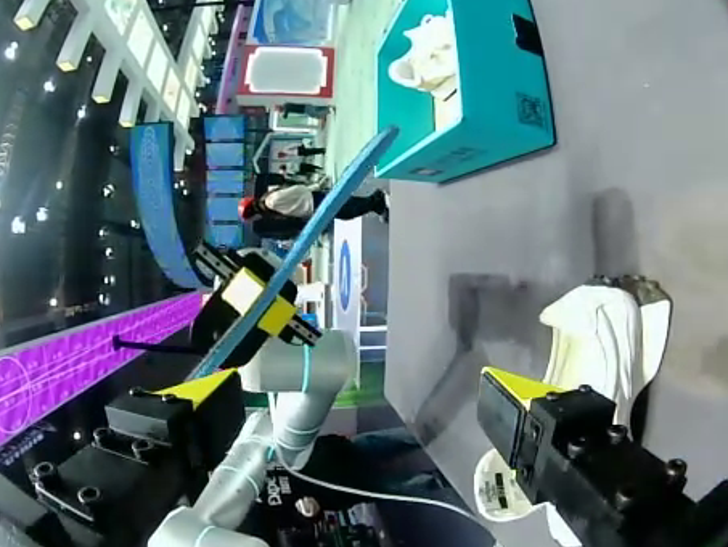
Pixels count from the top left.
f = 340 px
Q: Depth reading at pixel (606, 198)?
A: ~11.2 in
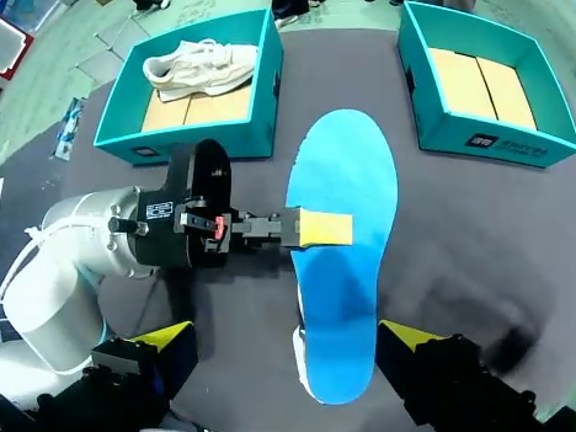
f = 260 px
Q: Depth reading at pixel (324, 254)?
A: ~7.4 in
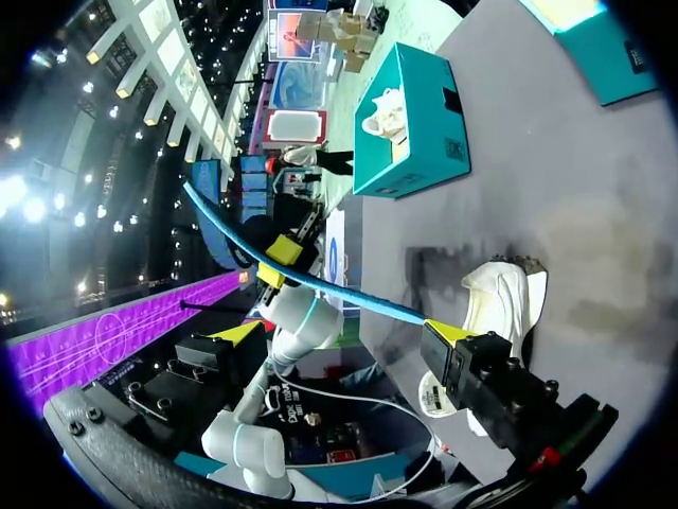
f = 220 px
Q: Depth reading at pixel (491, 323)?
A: ~9.2 in
